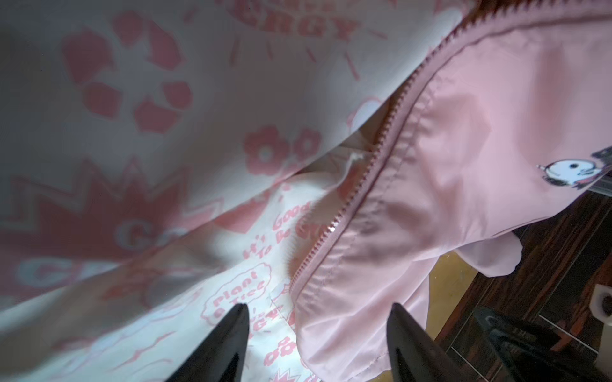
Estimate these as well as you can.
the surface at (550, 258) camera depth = 23 inches.
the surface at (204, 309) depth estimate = 5 inches.
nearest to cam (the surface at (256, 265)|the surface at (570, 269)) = The surface at (256, 265).
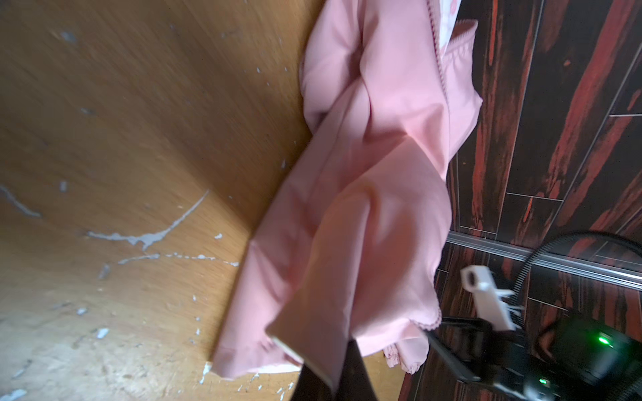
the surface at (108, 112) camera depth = 4 inches.
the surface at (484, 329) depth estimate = 10 inches.
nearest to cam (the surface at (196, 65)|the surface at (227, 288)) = The surface at (196, 65).
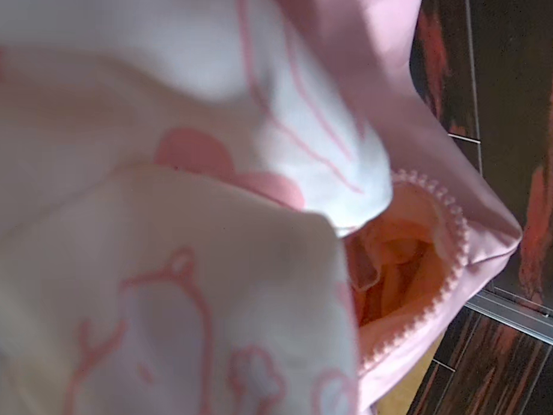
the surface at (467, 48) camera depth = 11 inches.
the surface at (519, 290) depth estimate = 26 inches.
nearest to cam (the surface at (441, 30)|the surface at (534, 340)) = The surface at (441, 30).
